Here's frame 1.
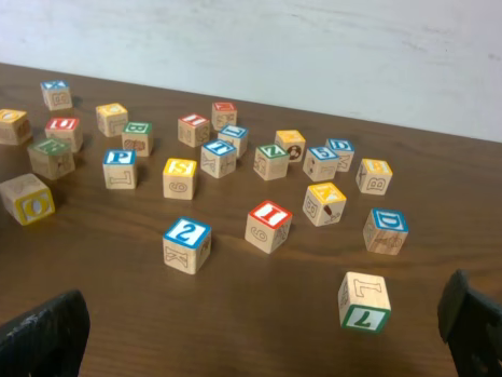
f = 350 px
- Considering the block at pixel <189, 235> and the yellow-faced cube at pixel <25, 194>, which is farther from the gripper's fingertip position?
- the yellow-faced cube
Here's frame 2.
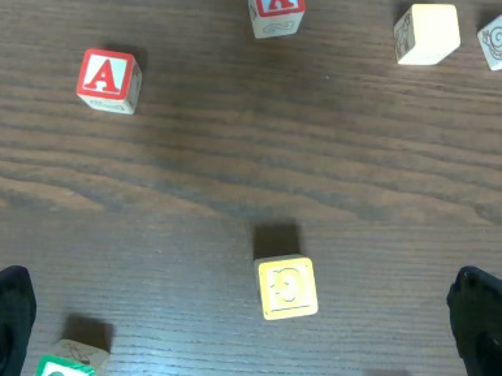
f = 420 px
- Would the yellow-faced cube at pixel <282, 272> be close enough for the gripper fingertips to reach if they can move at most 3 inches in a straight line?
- no
